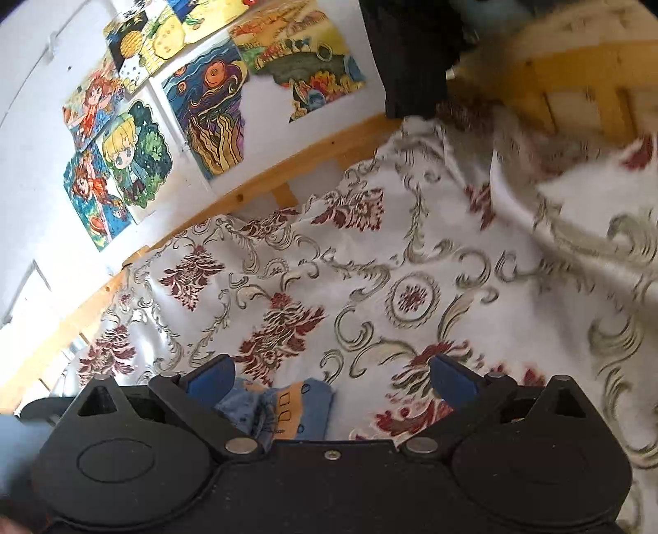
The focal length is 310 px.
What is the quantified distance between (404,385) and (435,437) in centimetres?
18.1

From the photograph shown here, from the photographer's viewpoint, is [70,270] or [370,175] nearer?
[370,175]

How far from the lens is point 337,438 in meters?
0.222

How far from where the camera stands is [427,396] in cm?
20.9

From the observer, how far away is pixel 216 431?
5.9 centimetres

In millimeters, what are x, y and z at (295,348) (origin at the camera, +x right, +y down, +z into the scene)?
(-45, 78, 368)

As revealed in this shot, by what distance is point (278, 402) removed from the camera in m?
0.271

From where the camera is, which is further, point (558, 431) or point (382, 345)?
point (382, 345)

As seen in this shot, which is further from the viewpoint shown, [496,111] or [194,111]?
[194,111]

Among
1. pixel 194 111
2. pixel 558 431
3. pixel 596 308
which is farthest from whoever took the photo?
pixel 194 111

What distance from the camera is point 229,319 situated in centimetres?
52.3

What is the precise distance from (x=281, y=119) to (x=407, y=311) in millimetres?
667

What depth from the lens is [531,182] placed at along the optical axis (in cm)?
26.1

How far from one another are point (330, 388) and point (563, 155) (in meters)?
0.442

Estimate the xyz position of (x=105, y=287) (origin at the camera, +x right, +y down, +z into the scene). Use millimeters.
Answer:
(-657, 10, 714)

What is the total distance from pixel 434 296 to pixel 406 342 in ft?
0.201

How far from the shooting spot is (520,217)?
21.7cm

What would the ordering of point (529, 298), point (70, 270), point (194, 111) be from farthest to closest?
1. point (70, 270)
2. point (194, 111)
3. point (529, 298)

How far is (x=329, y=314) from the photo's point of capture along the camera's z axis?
393mm

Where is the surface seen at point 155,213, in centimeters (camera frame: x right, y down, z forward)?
(-56.6, -22.6, 84.9)

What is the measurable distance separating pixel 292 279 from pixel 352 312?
6.52 inches

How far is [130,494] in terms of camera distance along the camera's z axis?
0.035 metres

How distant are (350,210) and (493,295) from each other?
0.302 meters
